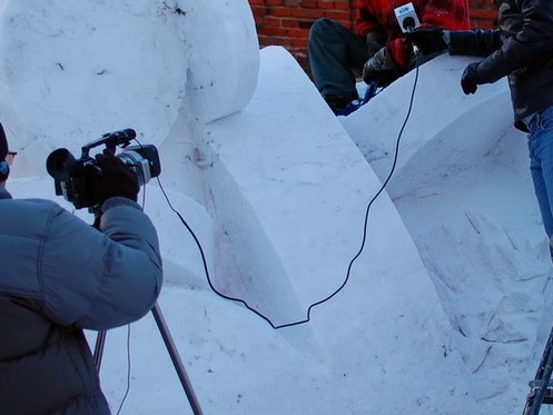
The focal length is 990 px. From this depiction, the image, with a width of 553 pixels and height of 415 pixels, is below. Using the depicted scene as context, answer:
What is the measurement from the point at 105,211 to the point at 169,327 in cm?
112

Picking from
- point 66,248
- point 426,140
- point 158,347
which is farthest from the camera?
point 426,140

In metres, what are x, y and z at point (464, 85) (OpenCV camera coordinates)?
(0.74, -0.48, 3.84)

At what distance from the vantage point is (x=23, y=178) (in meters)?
3.61

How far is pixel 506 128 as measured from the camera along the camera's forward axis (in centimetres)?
445

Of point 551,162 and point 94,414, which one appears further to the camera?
point 551,162

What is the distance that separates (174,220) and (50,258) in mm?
1588

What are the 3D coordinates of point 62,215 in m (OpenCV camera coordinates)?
(-0.46, 0.02, 2.20)

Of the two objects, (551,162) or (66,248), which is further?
(551,162)

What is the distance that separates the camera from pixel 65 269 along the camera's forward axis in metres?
2.13

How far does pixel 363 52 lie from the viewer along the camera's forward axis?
4.90 m

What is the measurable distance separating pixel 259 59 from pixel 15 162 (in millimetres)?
1011

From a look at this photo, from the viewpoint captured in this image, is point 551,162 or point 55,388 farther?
point 551,162

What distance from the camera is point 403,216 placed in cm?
441

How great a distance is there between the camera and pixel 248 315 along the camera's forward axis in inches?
140

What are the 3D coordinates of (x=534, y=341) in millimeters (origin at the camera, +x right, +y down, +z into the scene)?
(1081, 560, 4115)

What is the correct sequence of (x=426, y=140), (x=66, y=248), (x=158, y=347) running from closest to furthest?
(x=66, y=248) → (x=158, y=347) → (x=426, y=140)

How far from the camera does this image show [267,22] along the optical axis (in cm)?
756

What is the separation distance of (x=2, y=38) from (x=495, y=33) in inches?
77.5

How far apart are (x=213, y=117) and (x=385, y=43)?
1222 mm

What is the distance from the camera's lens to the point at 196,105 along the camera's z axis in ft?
13.1

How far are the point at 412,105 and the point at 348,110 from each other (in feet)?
1.50

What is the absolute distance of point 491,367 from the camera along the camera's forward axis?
4.02 metres
